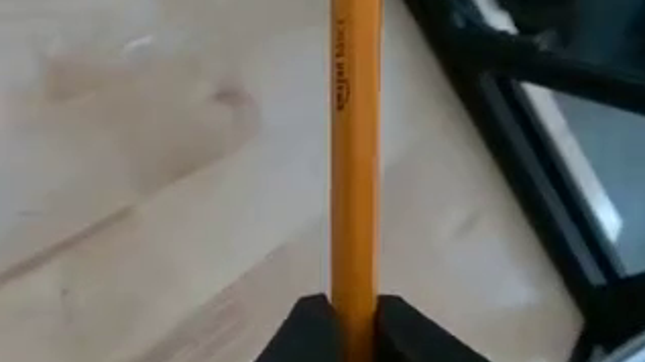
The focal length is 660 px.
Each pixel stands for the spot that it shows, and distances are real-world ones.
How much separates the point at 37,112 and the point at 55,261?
5.6 centimetres

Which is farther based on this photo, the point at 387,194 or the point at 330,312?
the point at 387,194

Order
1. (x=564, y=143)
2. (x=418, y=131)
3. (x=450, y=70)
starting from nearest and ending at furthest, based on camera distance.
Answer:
1. (x=418, y=131)
2. (x=450, y=70)
3. (x=564, y=143)

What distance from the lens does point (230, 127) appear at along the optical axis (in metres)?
0.302

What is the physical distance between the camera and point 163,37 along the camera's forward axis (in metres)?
0.292

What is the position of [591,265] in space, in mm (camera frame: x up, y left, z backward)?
(-63, -198, -494)

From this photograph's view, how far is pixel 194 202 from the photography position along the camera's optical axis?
0.268 meters

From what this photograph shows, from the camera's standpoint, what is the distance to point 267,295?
0.278 meters

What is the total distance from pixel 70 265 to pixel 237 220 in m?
0.081

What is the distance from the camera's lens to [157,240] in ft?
0.815

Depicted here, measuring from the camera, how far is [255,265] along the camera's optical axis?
280 millimetres

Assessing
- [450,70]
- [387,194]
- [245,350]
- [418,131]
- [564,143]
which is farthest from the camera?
[564,143]

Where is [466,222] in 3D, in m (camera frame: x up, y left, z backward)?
(-0.027, -0.091, -0.423)

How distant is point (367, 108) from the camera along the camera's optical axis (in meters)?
0.093

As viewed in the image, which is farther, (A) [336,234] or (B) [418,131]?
(B) [418,131]

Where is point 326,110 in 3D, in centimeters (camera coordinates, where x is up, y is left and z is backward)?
(3.8, -0.2, -36.0)

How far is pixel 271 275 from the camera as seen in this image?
284mm

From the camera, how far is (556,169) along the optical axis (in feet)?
1.692

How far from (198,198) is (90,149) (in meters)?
0.049

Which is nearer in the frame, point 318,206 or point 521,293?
point 318,206

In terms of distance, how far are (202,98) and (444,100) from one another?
219 millimetres

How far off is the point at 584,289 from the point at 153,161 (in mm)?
357

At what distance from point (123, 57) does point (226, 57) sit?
0.060m
